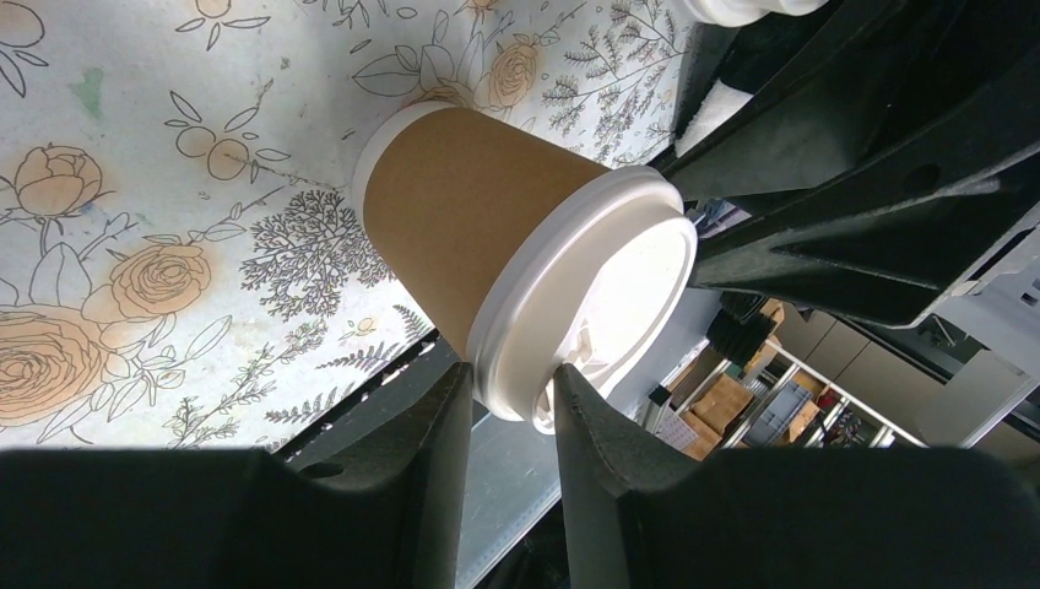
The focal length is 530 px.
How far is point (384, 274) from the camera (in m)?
0.229
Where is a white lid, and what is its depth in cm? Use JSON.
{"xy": [586, 288], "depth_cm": 13.4}
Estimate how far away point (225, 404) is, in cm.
20.6
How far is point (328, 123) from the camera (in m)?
0.169
